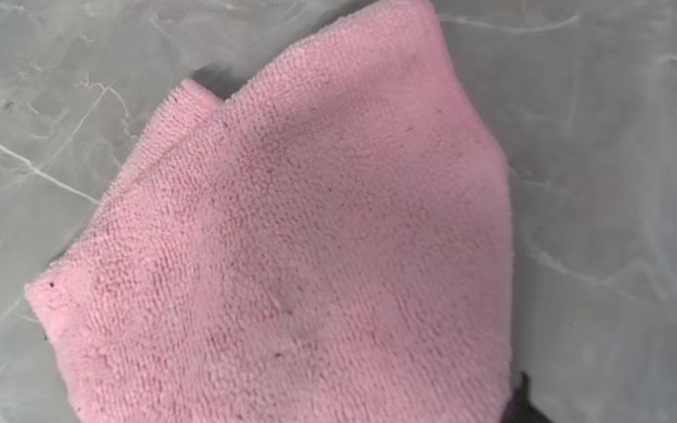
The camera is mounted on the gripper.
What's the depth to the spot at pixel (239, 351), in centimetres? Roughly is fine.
Roughly 17 cm from the viewpoint.

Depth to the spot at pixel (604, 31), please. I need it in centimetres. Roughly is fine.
Around 20 cm.

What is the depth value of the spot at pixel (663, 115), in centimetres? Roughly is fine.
Looks like 19 cm.

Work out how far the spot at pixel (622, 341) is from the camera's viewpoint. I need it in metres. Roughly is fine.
Looks like 0.18 m.

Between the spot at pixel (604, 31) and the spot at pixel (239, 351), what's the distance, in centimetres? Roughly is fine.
Somewhere around 16 cm.

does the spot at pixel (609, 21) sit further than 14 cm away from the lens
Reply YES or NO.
YES

